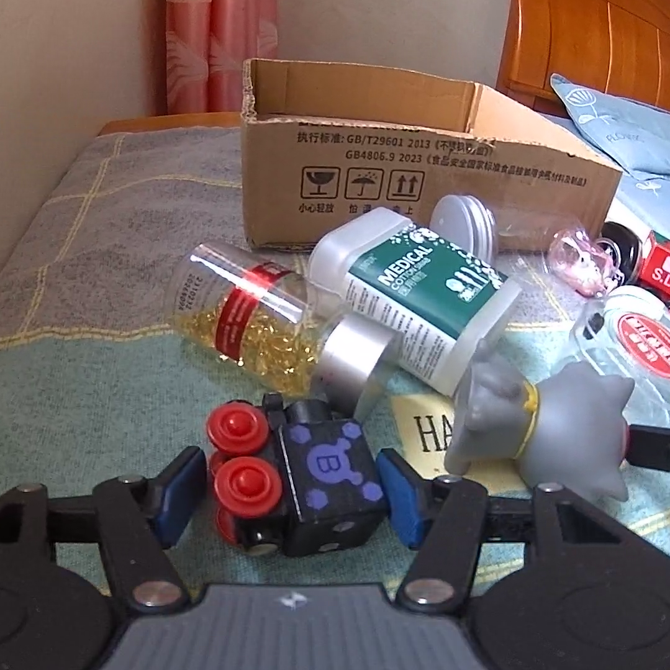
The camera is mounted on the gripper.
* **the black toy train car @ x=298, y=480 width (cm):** 5
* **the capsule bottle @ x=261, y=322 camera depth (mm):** 166
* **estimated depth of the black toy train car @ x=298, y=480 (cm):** 13
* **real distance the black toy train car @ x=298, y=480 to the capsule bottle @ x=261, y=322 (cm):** 6
